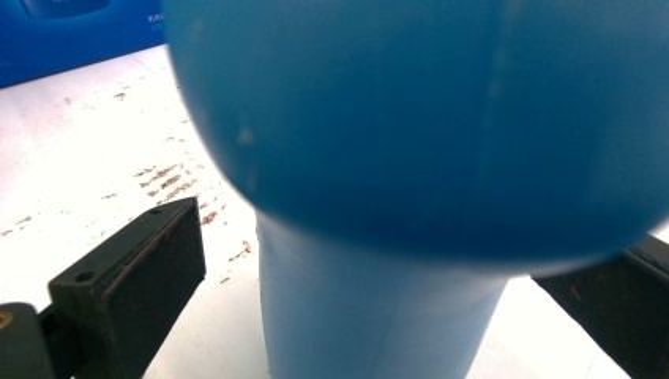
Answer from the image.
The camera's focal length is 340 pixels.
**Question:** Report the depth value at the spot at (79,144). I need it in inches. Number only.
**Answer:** 9.8

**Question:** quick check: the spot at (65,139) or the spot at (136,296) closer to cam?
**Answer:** spot at (136,296)

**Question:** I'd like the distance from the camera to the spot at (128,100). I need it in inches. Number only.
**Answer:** 11.6

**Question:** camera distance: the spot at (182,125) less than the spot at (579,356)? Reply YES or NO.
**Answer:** NO

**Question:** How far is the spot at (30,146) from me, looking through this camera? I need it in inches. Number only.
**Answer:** 9.7

